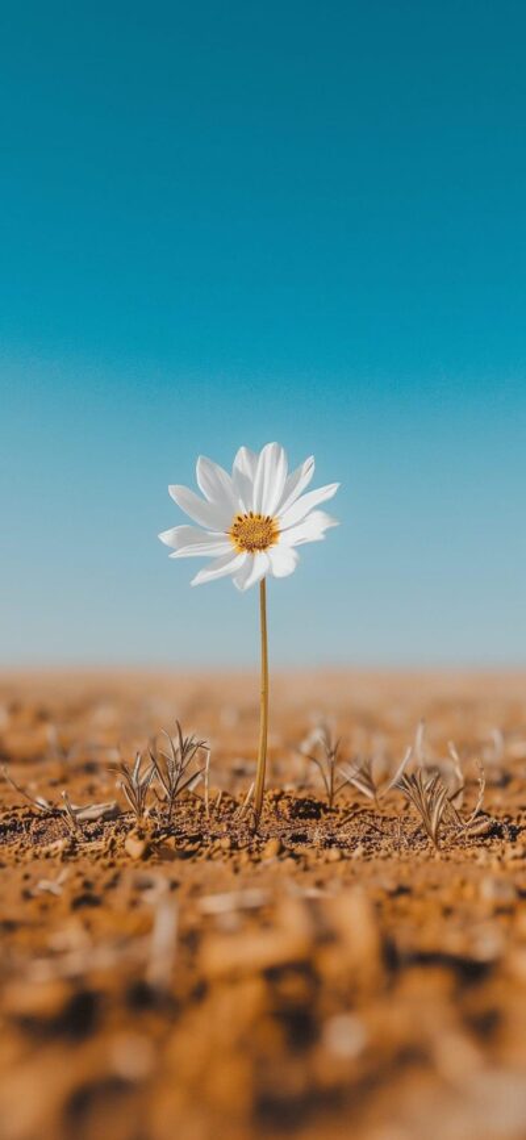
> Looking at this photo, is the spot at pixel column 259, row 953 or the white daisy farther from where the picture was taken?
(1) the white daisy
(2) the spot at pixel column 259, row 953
1
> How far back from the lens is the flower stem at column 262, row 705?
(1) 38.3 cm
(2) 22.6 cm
1
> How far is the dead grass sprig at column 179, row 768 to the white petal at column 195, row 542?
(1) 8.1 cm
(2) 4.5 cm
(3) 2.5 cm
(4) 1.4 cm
1
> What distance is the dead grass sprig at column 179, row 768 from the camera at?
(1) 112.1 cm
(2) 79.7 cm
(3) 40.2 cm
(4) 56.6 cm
3
